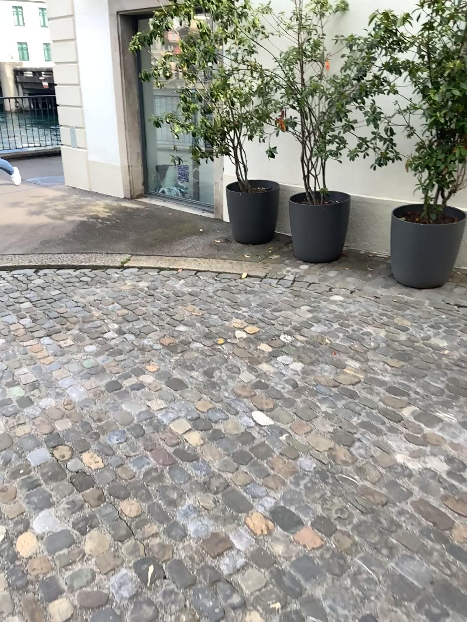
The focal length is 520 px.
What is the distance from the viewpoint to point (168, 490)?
81.9 inches

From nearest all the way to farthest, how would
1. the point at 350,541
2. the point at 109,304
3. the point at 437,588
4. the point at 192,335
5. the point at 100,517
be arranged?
the point at 437,588
the point at 350,541
the point at 100,517
the point at 192,335
the point at 109,304

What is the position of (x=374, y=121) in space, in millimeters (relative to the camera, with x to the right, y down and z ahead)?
(1003, -1291, 3658)

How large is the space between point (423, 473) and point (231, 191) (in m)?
3.41

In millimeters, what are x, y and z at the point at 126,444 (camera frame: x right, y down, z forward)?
(-483, 640, 2359)

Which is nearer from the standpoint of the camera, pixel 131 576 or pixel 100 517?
pixel 131 576

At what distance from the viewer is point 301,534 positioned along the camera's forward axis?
1843 mm

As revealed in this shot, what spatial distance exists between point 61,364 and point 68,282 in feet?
4.85

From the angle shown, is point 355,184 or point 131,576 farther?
point 355,184

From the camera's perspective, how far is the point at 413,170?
3.86 meters

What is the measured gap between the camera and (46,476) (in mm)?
2189

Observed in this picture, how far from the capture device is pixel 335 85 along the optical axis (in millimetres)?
3904

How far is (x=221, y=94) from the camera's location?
3.96 metres

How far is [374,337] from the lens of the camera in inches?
129

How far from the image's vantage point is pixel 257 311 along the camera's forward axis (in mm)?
3686

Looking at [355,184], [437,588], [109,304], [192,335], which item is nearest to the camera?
[437,588]

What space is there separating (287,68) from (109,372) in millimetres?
2666

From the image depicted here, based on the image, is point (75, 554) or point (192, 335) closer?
point (75, 554)

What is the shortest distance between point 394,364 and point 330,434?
0.79 meters

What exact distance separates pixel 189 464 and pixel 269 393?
66 cm

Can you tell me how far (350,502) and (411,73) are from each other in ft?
9.85

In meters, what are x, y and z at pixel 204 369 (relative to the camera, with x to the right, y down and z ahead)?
(-0.16, 0.37, 2.97)

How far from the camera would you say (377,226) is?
4.65 metres
